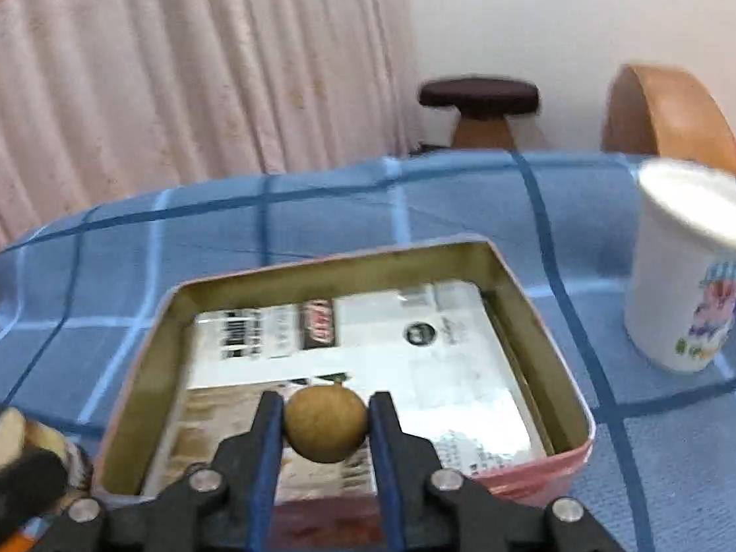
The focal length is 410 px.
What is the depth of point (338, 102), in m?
1.767
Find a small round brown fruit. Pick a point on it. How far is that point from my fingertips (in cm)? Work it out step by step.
Where the fingertips would meet: pixel (325, 414), depth ≈ 12.9 cm
Small round brown fruit: pixel (324, 422), depth ≈ 10.8 cm
Forward = object depth − fingertip depth = 10.8 − 12.9 = -2.1 cm
Right of the fingertips ≈ 0.0 cm
Down from the fingertips ≈ -0.4 cm
Straight-line distance = √(forward² + right² + down²) = √((-2.1)² + 0.0² + (-0.4)²) = 2.1 cm
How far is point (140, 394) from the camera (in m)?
0.187
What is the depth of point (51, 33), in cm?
73.9
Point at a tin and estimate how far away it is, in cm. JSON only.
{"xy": [545, 343], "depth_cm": 15.6}
